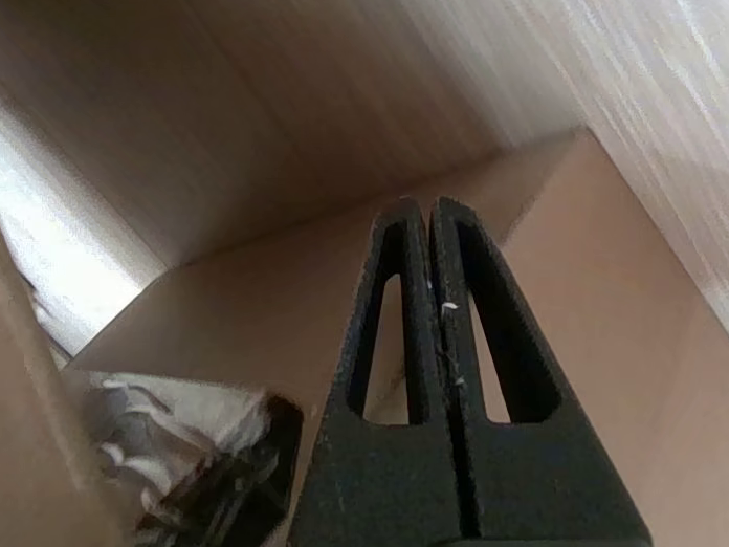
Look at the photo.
How far back from the lens is the spot at pixel (x=572, y=49)? -> 5.2 inches.
Is the spot at pixel (x=223, y=57) less than 4 inches out from the lens? Answer yes or no. -> No.
Guess how far the spot at pixel (x=297, y=8) is from the lens. -> 6.7 inches.
